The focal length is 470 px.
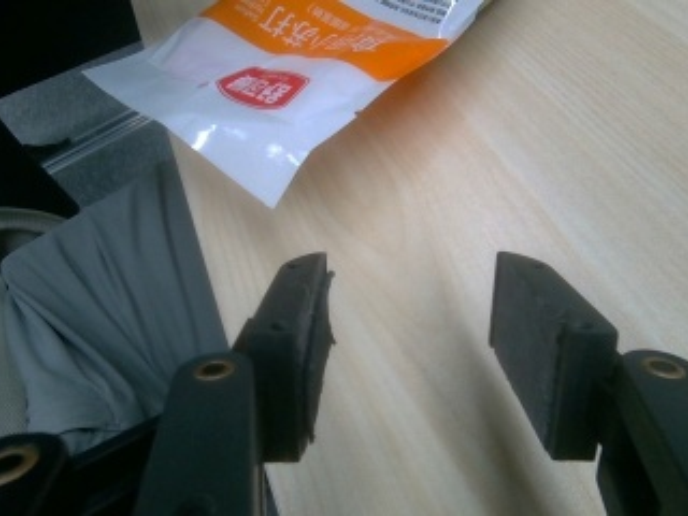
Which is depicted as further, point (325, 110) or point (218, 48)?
point (218, 48)

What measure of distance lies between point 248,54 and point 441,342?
144mm

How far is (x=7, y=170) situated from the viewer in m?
0.367

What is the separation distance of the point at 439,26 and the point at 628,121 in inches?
3.13

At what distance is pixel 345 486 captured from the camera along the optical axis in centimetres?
12.7

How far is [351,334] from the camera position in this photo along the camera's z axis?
147mm

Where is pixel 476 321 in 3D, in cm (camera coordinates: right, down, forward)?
(4.0, 1.9, 13.8)

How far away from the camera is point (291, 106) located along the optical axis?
0.536 feet

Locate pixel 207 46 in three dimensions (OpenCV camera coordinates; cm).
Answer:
(-6.0, -9.4, 20.9)

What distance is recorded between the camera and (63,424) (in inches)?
7.54

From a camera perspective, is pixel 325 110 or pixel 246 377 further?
pixel 325 110

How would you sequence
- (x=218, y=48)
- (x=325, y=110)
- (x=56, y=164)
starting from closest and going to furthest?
(x=325, y=110), (x=218, y=48), (x=56, y=164)

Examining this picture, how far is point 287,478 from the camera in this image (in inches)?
5.21

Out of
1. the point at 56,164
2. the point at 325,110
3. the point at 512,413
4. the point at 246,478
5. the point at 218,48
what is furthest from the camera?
the point at 56,164

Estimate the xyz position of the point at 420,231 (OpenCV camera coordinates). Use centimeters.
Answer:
(2.6, -0.9, 15.7)

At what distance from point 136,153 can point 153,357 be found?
1.053 m

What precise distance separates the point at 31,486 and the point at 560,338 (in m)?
0.071

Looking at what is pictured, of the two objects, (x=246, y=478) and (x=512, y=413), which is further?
(x=512, y=413)

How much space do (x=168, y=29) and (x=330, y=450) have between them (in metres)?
0.228

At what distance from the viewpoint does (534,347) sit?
7.9 cm

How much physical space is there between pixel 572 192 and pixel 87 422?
205 mm

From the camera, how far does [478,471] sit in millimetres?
119

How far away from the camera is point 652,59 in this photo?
0.528 feet
